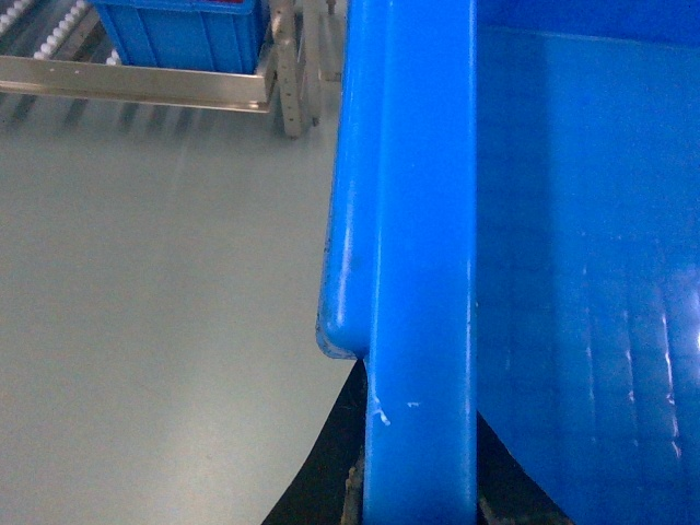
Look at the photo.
Camera distance of pixel (603, 267)?
Answer:
23.3 centimetres
Camera distance of pixel (625, 251)?
Answer:
23.6 centimetres
Camera distance of pixel (466, 220)?
Answer:
6.8 centimetres
Camera distance of pixel (481, 406)?
Answer:
21.4 centimetres
Camera distance of pixel (461, 20)?
Answer:
7.3 centimetres
Camera distance of pixel (224, 68)?
Answer:
105.8 centimetres
Distance from pixel (490, 187) to pixel (625, 251)?
Answer:
7.9 centimetres
